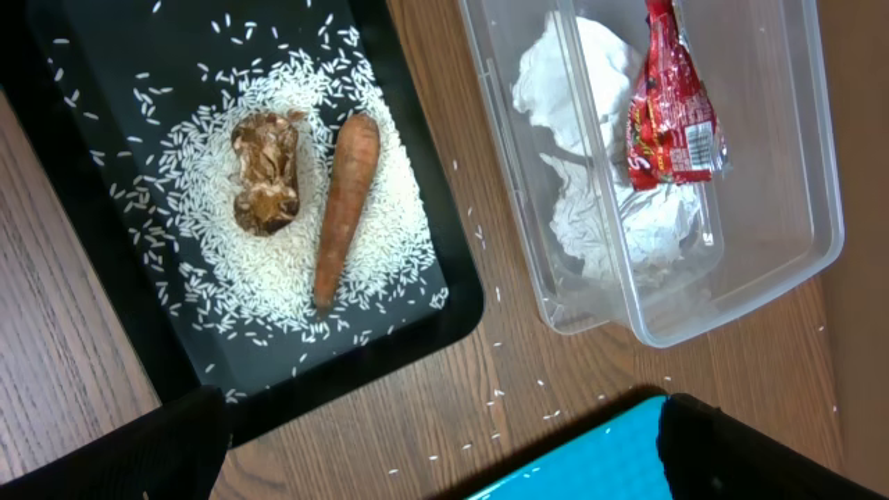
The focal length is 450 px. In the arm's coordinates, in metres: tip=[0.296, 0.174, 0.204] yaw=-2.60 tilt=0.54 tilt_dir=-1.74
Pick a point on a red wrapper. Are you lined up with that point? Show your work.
Red wrapper: pixel (671, 125)
Going straight down, the gripper lands at: (327, 290)
Gap right in the picture ≈ 0.245 m
Gap up in the picture ≈ 0.115 m
Picture right, in the arm's axes = (cos(yaw), sin(yaw)) = (cos(-2.60), sin(-2.60)) = (-0.857, -0.516)
Picture up, in the arm's axes = (-sin(yaw), cos(yaw)) = (0.516, -0.857)
Move = gap right · picture right + gap up · picture up = 0.245 · (-0.857, -0.516) + 0.115 · (0.516, -0.857) = (-0.151, -0.225) m
Target = tip + move = (0.296, 0.174) + (-0.151, -0.225) = (0.145, -0.051) m
Length of the move = √((-0.151)² + (-0.225)²) = 0.271 m
Lined up (within 0.02 m)? 0.271 ≥ 0.02, so no
